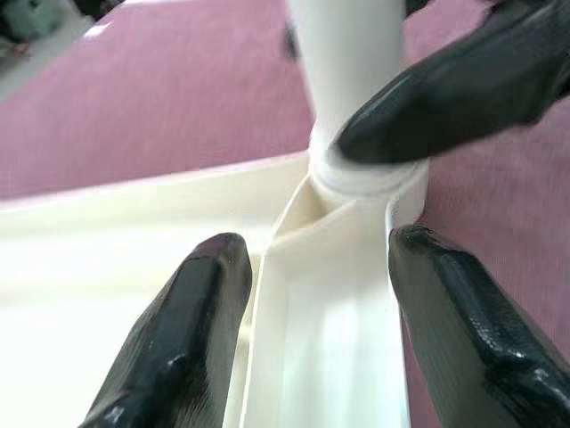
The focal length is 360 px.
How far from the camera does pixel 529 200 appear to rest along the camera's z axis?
19.7 centimetres

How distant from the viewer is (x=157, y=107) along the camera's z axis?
1.248 ft

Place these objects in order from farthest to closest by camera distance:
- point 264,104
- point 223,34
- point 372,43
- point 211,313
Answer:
point 223,34 > point 264,104 > point 372,43 > point 211,313

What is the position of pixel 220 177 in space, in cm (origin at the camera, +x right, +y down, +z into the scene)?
(-3.8, -2.0, 20.4)

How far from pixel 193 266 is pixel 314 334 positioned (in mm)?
110

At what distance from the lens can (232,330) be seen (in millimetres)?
80

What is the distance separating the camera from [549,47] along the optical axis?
3.56 inches

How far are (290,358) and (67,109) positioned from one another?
1.496ft

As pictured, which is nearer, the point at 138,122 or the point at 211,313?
the point at 211,313

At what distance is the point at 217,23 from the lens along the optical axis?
477 millimetres

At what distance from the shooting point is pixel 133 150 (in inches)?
13.38

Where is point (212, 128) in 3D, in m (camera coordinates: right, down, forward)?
(-0.067, -0.074, 0.318)

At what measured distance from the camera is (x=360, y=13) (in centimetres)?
11.5

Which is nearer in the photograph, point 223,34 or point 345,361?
point 345,361

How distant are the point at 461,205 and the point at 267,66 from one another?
23.5cm

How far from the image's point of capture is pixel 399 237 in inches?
3.85

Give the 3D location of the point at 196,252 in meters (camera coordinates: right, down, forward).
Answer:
(-0.021, 0.009, 0.082)

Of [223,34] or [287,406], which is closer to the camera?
[287,406]

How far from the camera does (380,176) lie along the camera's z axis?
15.2 cm

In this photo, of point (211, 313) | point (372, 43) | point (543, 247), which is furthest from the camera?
point (543, 247)

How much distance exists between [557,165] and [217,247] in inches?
8.20

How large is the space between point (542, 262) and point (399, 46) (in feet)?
0.411
